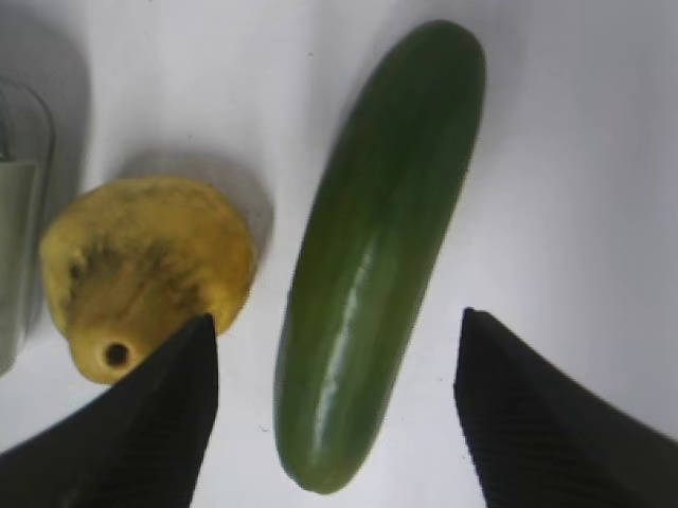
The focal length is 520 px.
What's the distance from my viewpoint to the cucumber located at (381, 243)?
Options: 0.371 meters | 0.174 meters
0.174 meters
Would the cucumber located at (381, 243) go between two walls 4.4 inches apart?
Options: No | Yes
Yes
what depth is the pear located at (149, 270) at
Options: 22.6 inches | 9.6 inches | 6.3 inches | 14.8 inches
6.3 inches
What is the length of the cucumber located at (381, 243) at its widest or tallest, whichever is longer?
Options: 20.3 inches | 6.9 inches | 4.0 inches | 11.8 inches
6.9 inches
